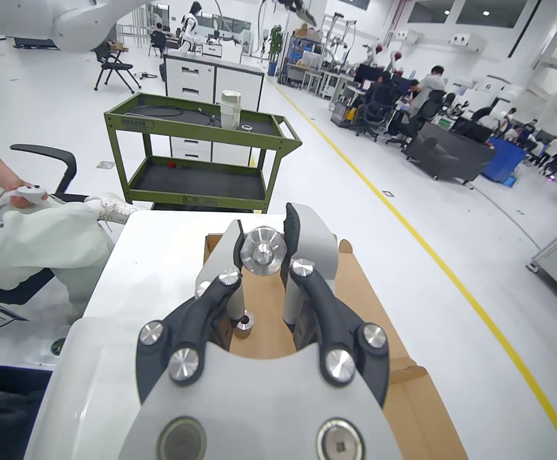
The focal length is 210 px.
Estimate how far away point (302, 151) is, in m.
2.765
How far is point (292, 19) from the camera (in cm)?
523.8
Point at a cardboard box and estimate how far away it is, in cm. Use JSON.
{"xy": [414, 409], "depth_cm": 37.9}
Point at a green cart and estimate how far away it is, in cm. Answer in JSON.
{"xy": [179, 184], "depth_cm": 105.3}
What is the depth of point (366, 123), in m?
4.011
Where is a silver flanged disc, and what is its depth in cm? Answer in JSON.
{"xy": [270, 241], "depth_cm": 11.1}
